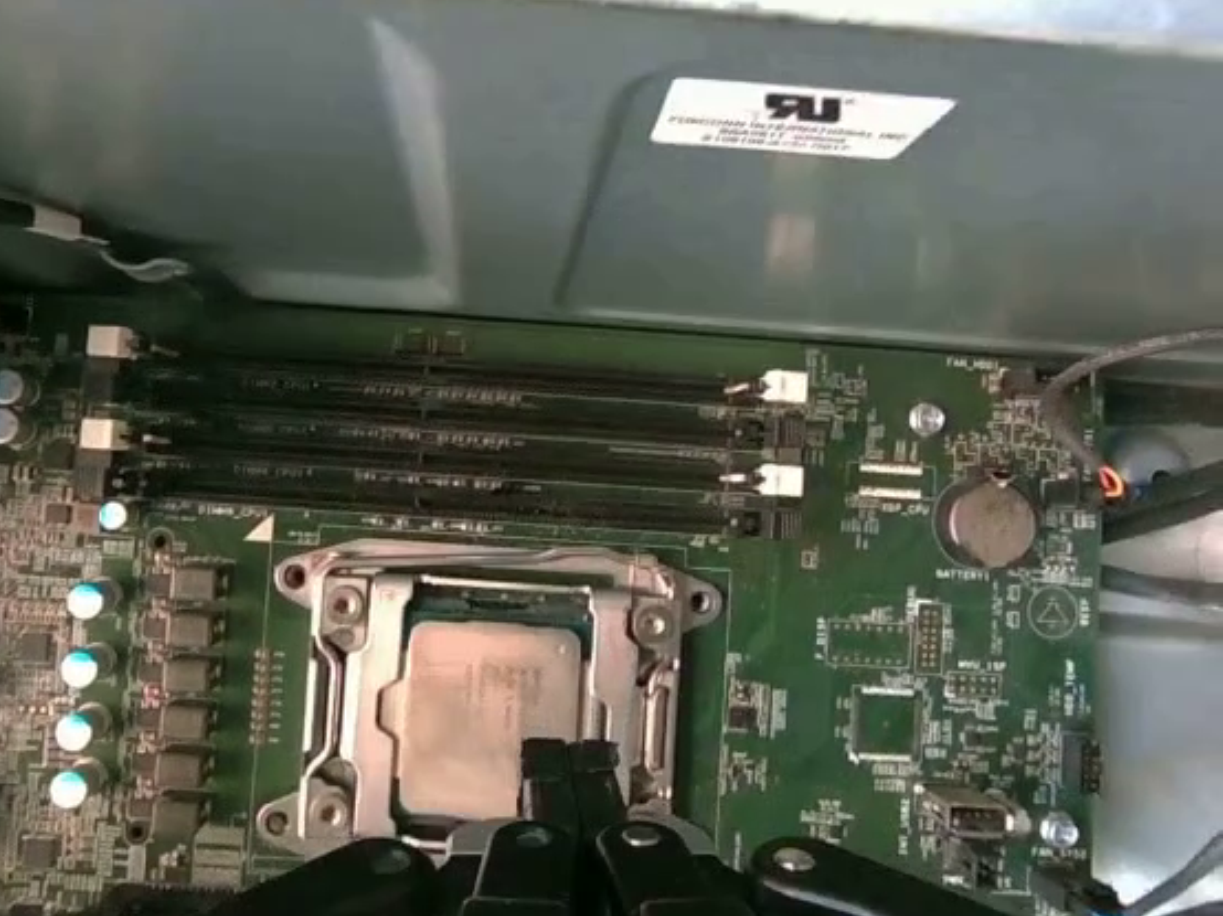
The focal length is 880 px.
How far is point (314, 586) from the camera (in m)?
0.199
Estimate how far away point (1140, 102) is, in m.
0.088
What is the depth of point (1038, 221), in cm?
12.5
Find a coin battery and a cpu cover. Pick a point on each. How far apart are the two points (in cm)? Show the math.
Coin battery: at (985, 519), depth ≈ 20.1 cm
Cpu cover: at (358, 680), depth ≈ 19.5 cm
Offset across the image ≈ 14.8 cm
Depth offset = 20.1 - 19.5 = 0.6 cm
Total distance = sqrt(offset across the image^2 + depth offset^2) = sqrt(14.8^2 + 0.6^2) = 14.8 cm
